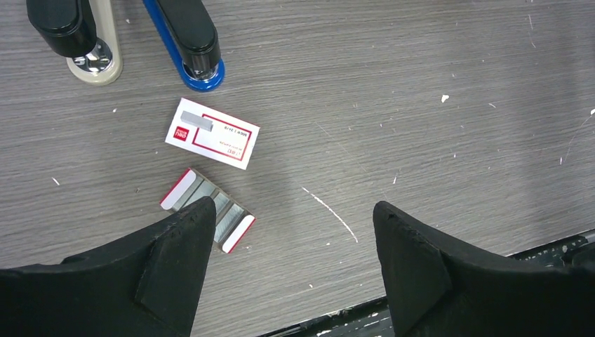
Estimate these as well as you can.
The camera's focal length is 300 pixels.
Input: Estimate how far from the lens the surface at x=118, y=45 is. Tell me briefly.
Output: Around 9.3 in.
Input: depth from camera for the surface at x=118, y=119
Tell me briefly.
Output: It's about 9.5 in away.
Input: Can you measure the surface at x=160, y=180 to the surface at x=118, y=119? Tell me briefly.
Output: Just about 2.3 in.
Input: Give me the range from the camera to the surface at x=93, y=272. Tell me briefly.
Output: It's 2.4 in away.
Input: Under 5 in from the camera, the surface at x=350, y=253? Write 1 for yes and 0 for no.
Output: 0
